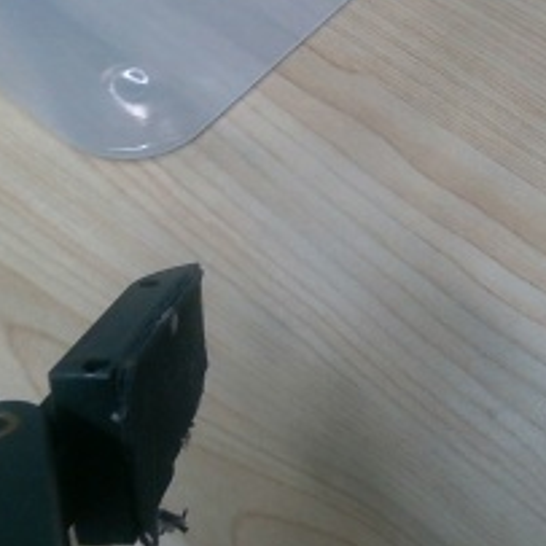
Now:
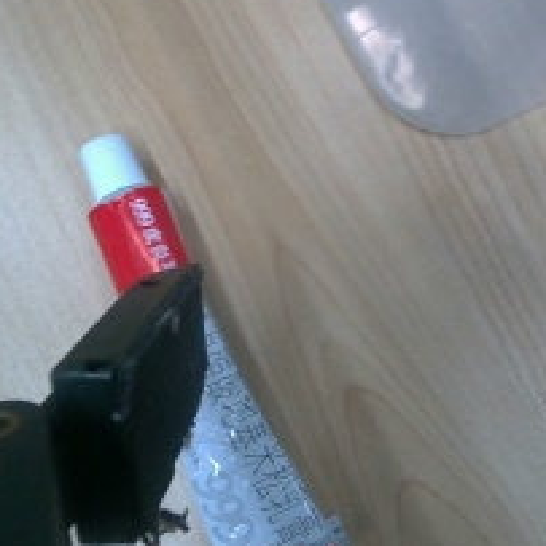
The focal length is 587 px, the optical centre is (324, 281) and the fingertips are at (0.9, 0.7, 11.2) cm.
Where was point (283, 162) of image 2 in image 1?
out of view
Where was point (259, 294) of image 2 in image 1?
[1, 386]
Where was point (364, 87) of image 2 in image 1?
[58, 143]
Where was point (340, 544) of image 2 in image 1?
out of view
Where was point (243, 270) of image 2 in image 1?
out of view
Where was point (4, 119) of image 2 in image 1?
out of view
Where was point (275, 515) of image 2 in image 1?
out of view
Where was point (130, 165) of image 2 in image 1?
out of view
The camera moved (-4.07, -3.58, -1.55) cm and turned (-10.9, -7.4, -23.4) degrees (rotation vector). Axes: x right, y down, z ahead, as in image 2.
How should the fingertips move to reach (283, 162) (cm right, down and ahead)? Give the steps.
Same point in image 1: out of view, so can't triangulate
Depth ≈ 17.6 cm
Right of the camera = (x - centre x) * depth / focal length = (283 - 324) * 17.6 / 587 = -1.2 cm
Down from the camera = (y - centre y) * depth / focal length = (162 - 281) * 17.6 / 587 = -3.6 cm
From the fingertips = (right, down, depth) - fingertips = (-1.2, -3.6, 17.6) - (0.9, 0.7, 11.2) = (-2.1, -4.3, 6.4) cm
Between the fingers? no
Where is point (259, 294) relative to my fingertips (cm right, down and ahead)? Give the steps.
Same point in image 1: (1, 386)
Lens distortion: small
Corrected for the turn = (1, 386) rotated by (10.9, 7.4, 23.4) degrees = (99, 159)
Disparity in x = 99 - 259 = -160 px
Pixels from centre = 99 - 324 = -225 px
Depth = (focal length * move right - pixels from centre * move ahead) / disparity = (587 * (-4.07) - (-225) * (-1.55)) / (-160) = (-2389.09 - 348.75) / (-160) = -2737.84 / (-160) = 17.1 cm
Right of the camera = (x - centre x) * depth / focal length = (259 - 324) * 17.1 / 587 = -1.9 cm
Down from the camera = (y - centre y) * depth / focal length = (294 - 281) * 17.1 / 587 = 0.4 cm
From the fingertips = (right, down, depth) - fingertips = (-1.9, 0.4, 17.1) - (0.9, 0.7, 11.2) = (-2.8, -0.3, 5.9) cm
Between the fingers? no
